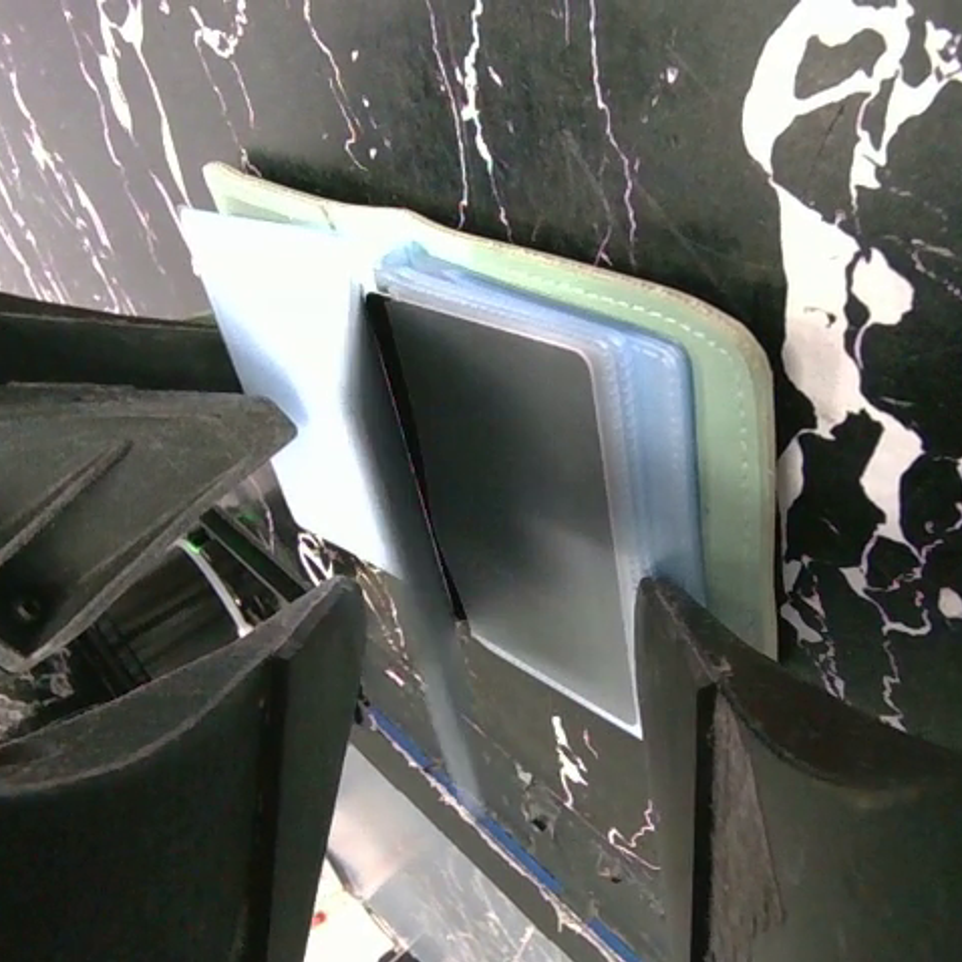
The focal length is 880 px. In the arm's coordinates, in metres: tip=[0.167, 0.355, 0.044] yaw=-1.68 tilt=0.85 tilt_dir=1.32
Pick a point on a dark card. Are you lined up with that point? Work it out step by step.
Dark card: at (510, 486)
Spot straight below the gripper: (569, 542)
Gap right in the picture ≈ -0.015 m
Gap up in the picture ≈ 0.003 m
Picture right, in the arm's axes = (cos(yaw), sin(yaw)) = (cos(-1.68), sin(-1.68)) = (-0.109, -0.994)
Picture up, in the arm's axes = (-sin(yaw), cos(yaw)) = (0.994, -0.109)
Move = gap right × picture right + gap up × picture up = -0.015 × (-0.109, -0.994) + 0.003 × (0.994, -0.109) = (0.005, 0.015) m
Target = tip + move = (0.167, 0.355) + (0.005, 0.015) = (0.172, 0.370) m
Length of the move = √(0.005² + 0.015²) = 0.016 m
Lined up (within 0.02 m)? 0.016 < 0.02, so yes
